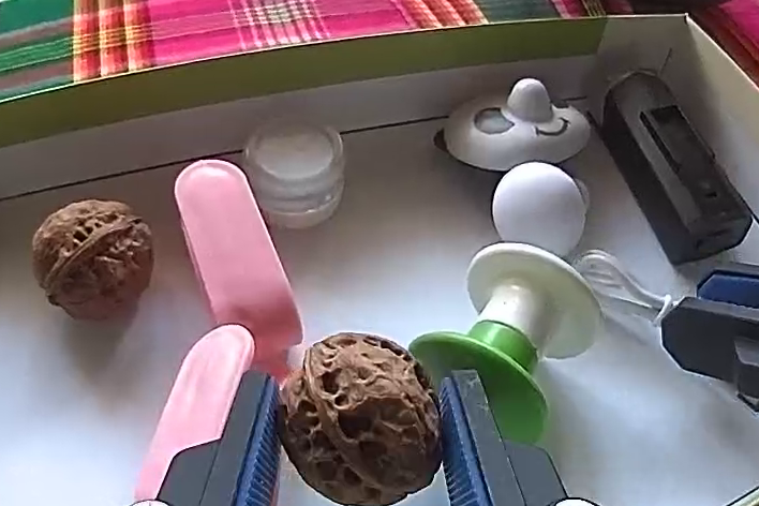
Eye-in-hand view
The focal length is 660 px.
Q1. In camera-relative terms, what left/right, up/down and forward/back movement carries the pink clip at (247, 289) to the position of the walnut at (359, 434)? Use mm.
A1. right by 23, down by 20 and back by 33

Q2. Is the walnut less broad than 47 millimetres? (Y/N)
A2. Y

